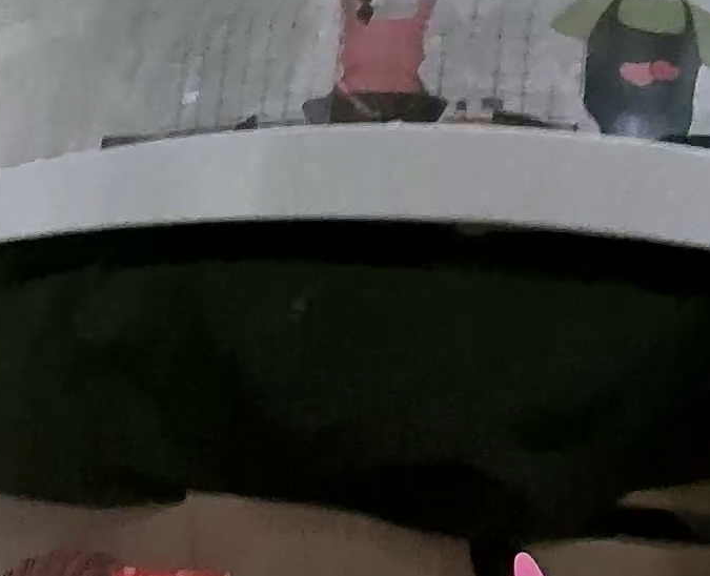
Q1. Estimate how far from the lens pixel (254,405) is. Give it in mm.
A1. 390

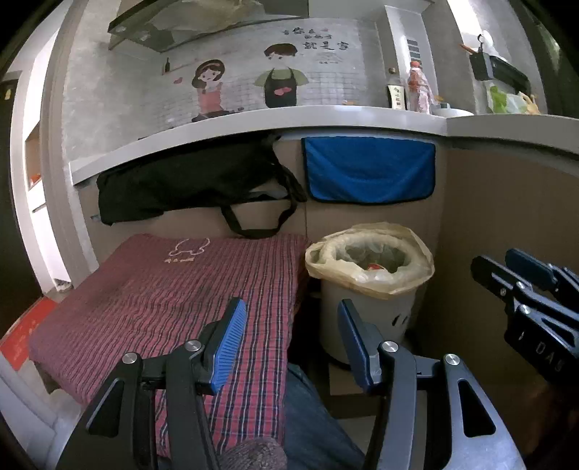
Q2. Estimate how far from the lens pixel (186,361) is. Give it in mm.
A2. 64

